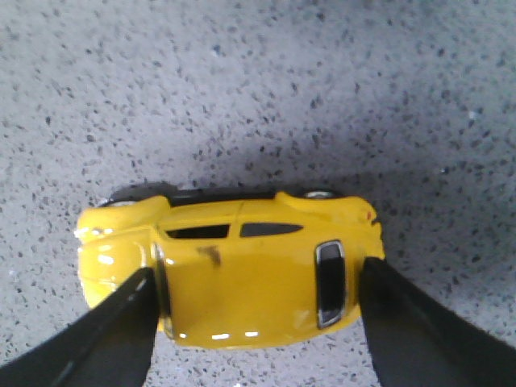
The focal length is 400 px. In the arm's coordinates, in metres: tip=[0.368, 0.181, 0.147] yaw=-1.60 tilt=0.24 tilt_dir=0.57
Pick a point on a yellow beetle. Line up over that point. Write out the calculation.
Yellow beetle: at (256, 270)
Where the gripper would land: (265, 293)
Error right in the image ≈ -0.002 m
Error up in the image ≈ 0.009 m
Image right, in the arm's axes = (cos(yaw), sin(yaw)) = (cos(-1.60), sin(-1.60)) = (-0.029, -1.000)
Image up, in the arm's axes = (-sin(yaw), cos(yaw)) = (1.000, -0.029)
Move = error right * image right + error up * image up = -0.002 * (-0.029, -1.000) + 0.009 * (1.000, -0.029) = (0.009, 0.002) m
Goal = tip + move = (0.368, 0.181) + (0.009, 0.002) = (0.377, 0.183) m
Distance to move = sqrt(0.009^2 + 0.002^2) = 0.009 m
Lined up to begin with (within 0.02 m)? 0.009 < 0.02, so yes
